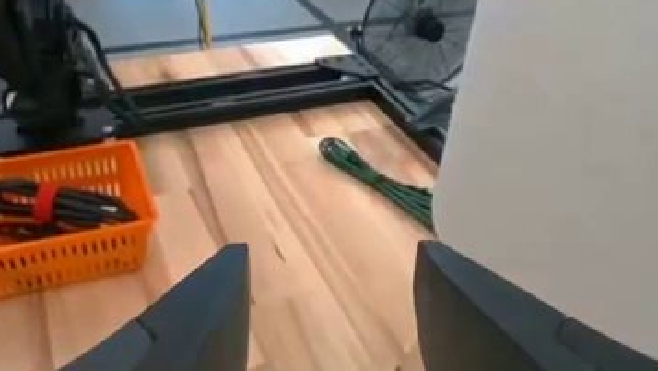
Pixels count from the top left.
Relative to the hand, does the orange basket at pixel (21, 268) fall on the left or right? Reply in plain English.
Horizontally, the orange basket at pixel (21, 268) is offset from the gripper to the left.

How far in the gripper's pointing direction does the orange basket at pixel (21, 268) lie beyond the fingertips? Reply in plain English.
The forward distance from the fingertips along the gripper's pointing direction to the orange basket at pixel (21, 268) is 0.274 metres.

